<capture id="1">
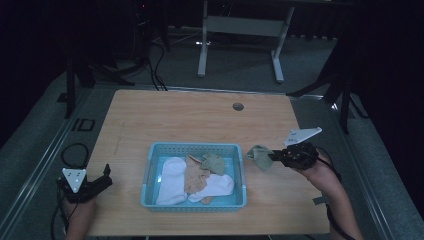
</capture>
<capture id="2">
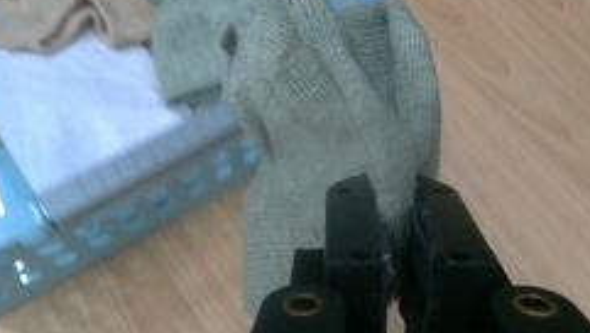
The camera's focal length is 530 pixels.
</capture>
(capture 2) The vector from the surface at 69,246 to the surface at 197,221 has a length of 5.9 cm.
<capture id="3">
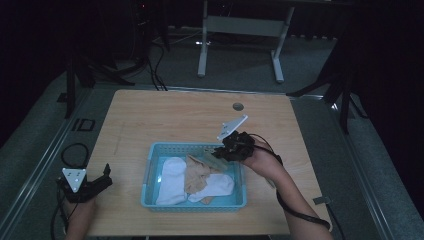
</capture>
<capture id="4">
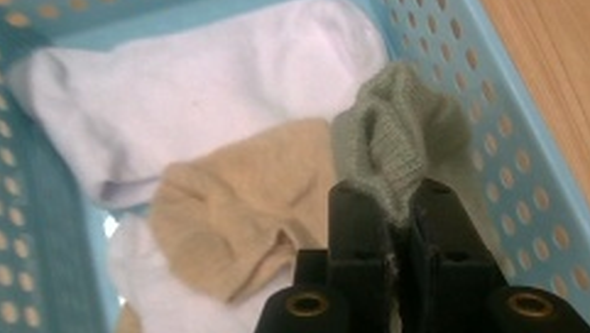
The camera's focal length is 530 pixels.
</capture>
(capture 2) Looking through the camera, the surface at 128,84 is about 26.6 cm away.
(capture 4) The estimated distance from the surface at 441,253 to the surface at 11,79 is 25.3 cm.
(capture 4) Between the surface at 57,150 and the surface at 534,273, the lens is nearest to the surface at 534,273.
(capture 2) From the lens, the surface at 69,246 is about 21.6 cm away.
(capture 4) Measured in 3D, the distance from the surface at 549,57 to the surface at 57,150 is 26.0 cm.
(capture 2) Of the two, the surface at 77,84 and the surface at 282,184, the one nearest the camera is the surface at 282,184.
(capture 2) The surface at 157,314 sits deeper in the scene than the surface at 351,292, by 15.9 cm.
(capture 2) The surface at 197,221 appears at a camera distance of 25.6 cm.
